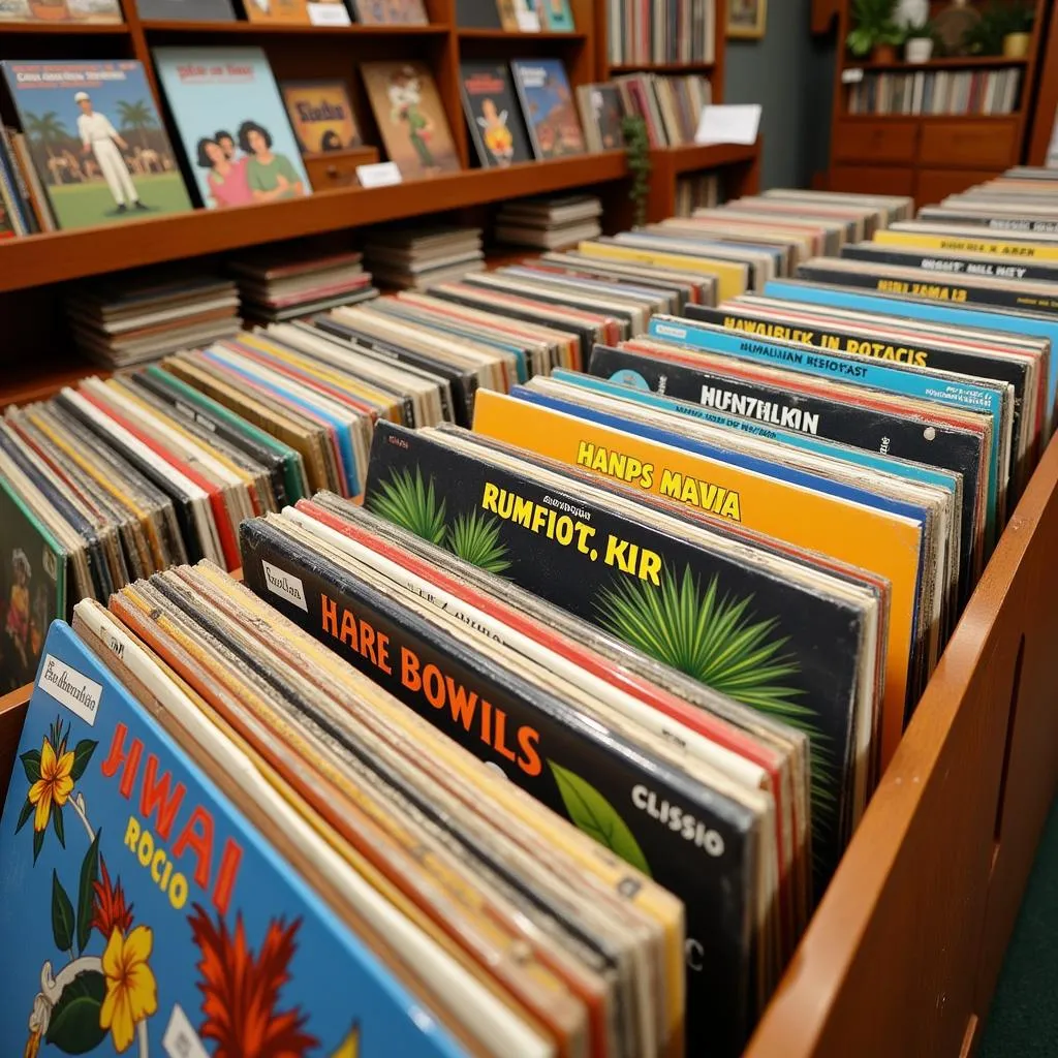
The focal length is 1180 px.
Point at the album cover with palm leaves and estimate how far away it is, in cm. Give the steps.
Location: (648, 592)
Edges: (377, 432), (854, 733)
Size in the image = sqrt((854 - 377)**2 + (733 - 432)**2) = 564 px
Physical size ~ 32.1 cm
Distance = focal length * physical size / size in the image = 1180 * 32.1 / 564 = 67.2 cm
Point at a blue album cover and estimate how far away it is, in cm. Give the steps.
Location: (851, 375)
Edges: (655, 317), (1001, 429)
Size in the image = sqrt((1001 - 655)**2 + (429 - 317)**2) = 364 px
Physical size ~ 26.9 cm
Distance = focal length * physical size / size in the image = 1180 * 26.9 / 364 = 87.2 cm
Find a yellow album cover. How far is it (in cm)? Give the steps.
Location: (741, 507)
Edges: (480, 390), (915, 602)
Size in the image = sqrt((915 - 480)**2 + (602 - 390)**2) = 484 px
Physical size ~ 29.5 cm
Distance = focal length * physical size / size in the image = 1180 * 29.5 / 484 = 71.9 cm
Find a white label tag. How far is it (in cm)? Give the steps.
Location: (70, 689)
Edges: (43, 664), (97, 711)
Size in the image = sqrt((97 - 43)**2 + (711 - 664)**2) = 72 px
Physical size ~ 4.0 cm
Distance = focal length * physical size / size in the image = 1180 * 4.0 / 72 = 65.6 cm
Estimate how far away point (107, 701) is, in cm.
63.0
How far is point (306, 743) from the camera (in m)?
0.586
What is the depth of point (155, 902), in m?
0.581
